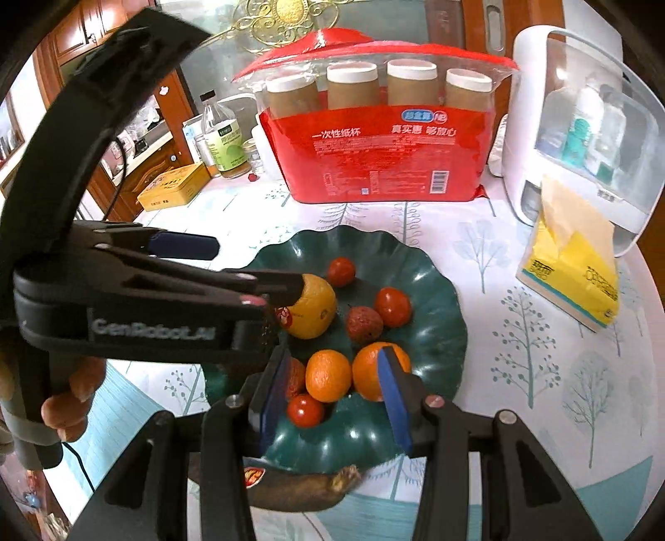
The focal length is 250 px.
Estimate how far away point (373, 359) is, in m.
0.175
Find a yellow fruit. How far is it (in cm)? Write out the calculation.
Location: (306, 320)
Edge pixels: (290, 334), (328, 283)
Apparent span = √((328 − 290)² + (334 − 283)²) = 64 px
Physical span ≈ 5.2 cm
Distance from the camera = focal length × physical span / apparent span = 250 × 5.2 / 64 = 20.3 cm
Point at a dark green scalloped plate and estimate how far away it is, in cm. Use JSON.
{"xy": [356, 434], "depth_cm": 17.0}
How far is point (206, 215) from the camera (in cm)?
40.1
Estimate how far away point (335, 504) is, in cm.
12.5
